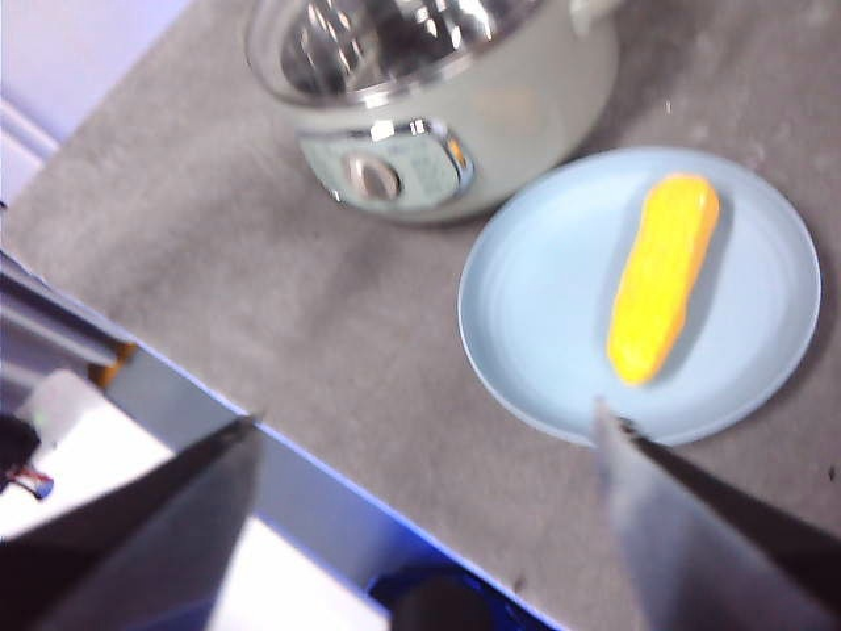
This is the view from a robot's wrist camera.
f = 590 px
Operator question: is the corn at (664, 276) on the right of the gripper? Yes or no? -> Yes
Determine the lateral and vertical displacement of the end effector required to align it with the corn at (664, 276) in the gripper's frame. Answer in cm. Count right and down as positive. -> [12.8, 2.6]
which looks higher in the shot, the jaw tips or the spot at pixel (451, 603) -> The jaw tips
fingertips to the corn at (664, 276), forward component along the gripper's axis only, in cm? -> 19.4
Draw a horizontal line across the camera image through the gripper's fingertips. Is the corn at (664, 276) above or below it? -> Above
